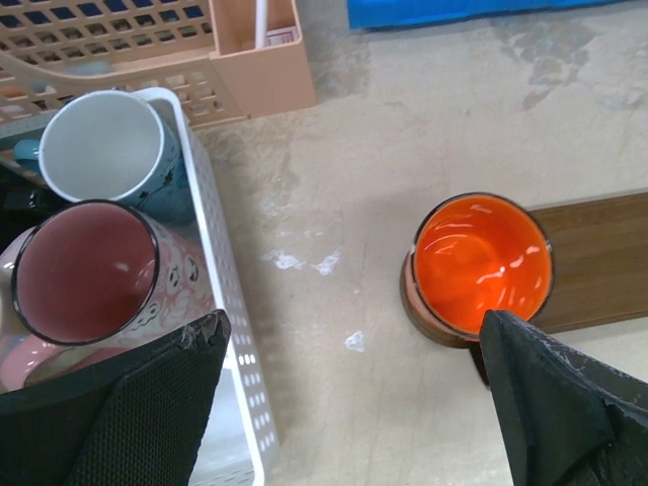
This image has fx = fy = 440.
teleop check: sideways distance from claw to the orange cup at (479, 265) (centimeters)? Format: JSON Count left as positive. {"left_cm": -8.1}
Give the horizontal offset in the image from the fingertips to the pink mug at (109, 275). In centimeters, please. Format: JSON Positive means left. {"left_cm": 19.6}
